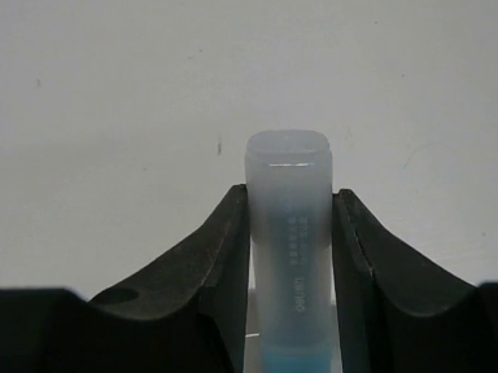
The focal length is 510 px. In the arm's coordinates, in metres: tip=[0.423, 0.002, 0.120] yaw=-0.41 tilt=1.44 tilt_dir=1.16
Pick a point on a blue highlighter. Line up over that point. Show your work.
Blue highlighter: pixel (288, 163)
Spot straight below the gripper: (292, 201)
Error right in the image ≈ 0.000 m
Error up in the image ≈ 0.001 m
Image right, in the arm's axes = (cos(yaw), sin(yaw)) = (cos(-0.41), sin(-0.41)) = (0.917, -0.399)
Image up, in the arm's axes = (-sin(yaw), cos(yaw)) = (0.399, 0.917)
Move = error right × image right + error up × image up = 0.000 × (0.917, -0.399) + 0.001 × (0.399, 0.917) = (0.000, 0.001) m
Target = tip + move = (0.423, 0.002) + (0.000, 0.001) = (0.423, 0.003) m
Length of the move = √(0.000² + 0.001²) = 0.001 m
Lined up before the move (within 0.02 m)? 0.001 < 0.02, so yes
